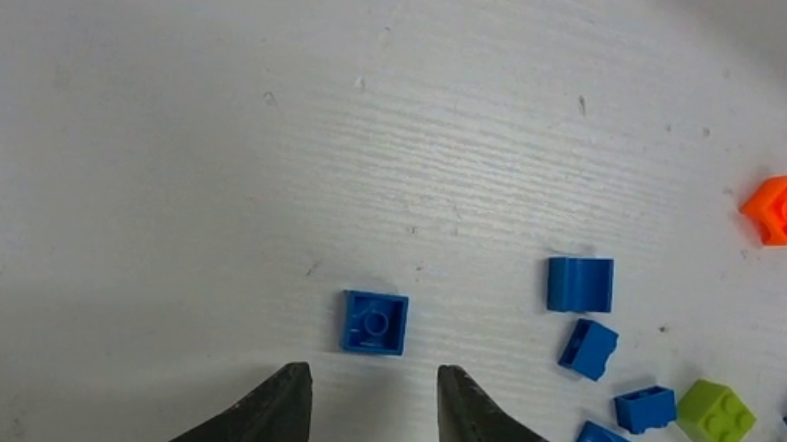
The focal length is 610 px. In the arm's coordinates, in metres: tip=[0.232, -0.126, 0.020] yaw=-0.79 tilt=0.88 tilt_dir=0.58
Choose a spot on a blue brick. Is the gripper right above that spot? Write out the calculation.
Blue brick: pixel (374, 322)
Going straight down, the gripper lands at: (369, 368)
Offset right in the image: about 0.001 m
Offset up in the image: about 0.013 m
Image right, in the arm's axes = (cos(yaw), sin(yaw)) = (cos(-0.79), sin(-0.79)) = (0.704, -0.710)
Image up, in the arm's axes = (-sin(yaw), cos(yaw)) = (0.710, 0.704)
Move = offset right * image right + offset up * image up = 0.001 * (0.704, -0.710) + 0.013 * (0.710, 0.704) = (0.010, 0.008) m
Target = tip + move = (0.232, -0.126) + (0.010, 0.008) = (0.242, -0.118) m
Length of the move = sqrt(0.010^2 + 0.008^2) = 0.013 m
Lined up (within 0.02 m)? 0.013 < 0.02, so yes
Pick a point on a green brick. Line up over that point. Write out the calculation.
Green brick: pixel (716, 414)
Going straight down, the gripper lands at: (369, 368)
Offset right in the image: about 0.104 m
Offset up in the image: about -0.017 m
Image right, in the arm's axes = (cos(yaw), sin(yaw)) = (cos(-0.79), sin(-0.79)) = (0.704, -0.710)
Image up, in the arm's axes = (-sin(yaw), cos(yaw)) = (0.710, 0.704)
Move = offset right * image right + offset up * image up = 0.104 * (0.704, -0.710) + (-0.017) * (0.710, 0.704) = (0.061, -0.086) m
Target = tip + move = (0.232, -0.126) + (0.061, -0.086) = (0.293, -0.212) m
Length of the move = sqrt(0.061^2 + (-0.086)^2) = 0.105 m
Lined up already (within 0.02 m)? 0.105 >= 0.02, so no
